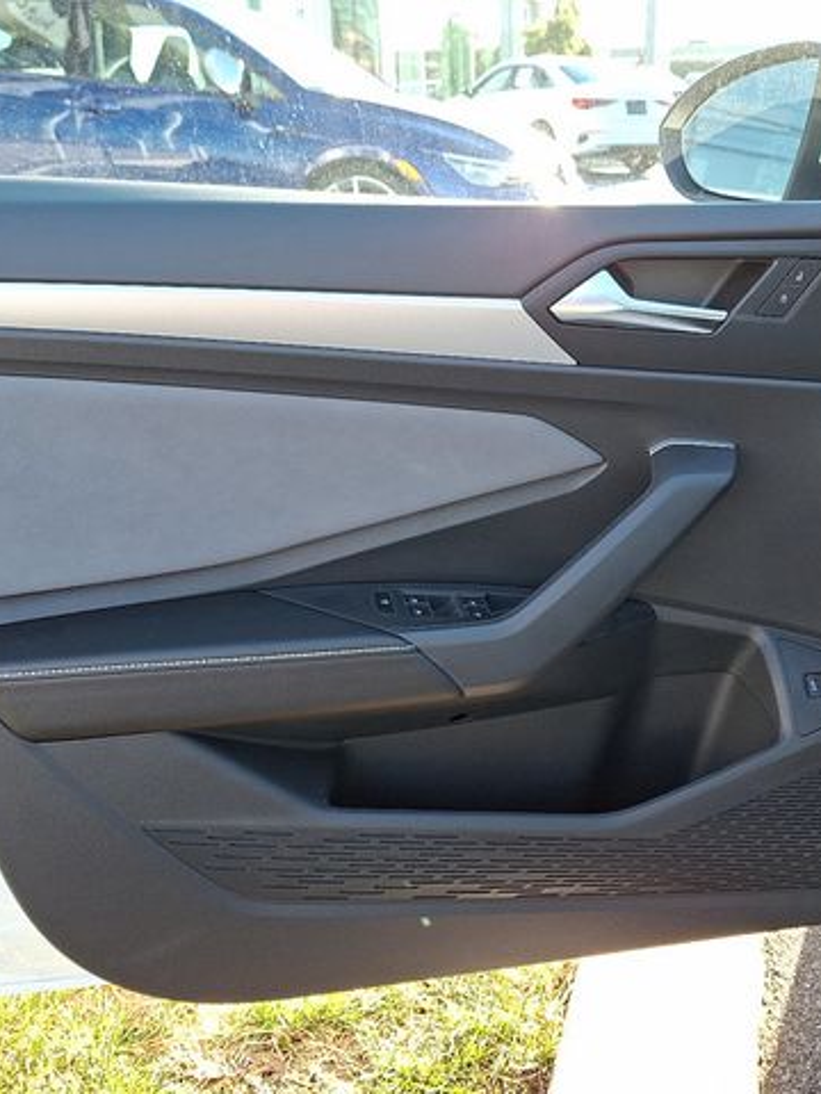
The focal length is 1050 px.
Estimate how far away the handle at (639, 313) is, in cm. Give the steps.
Edge pixels: (553, 304), (726, 318)
Physical size ≈ 12.1 cm
Size in pixels = sqrt((726 - 553)^2 + (318 - 304)^2) = 174 px
Depth = focal length * physical size / size in pixels = 1050 * 12.1 / 174 = 73.0 cm
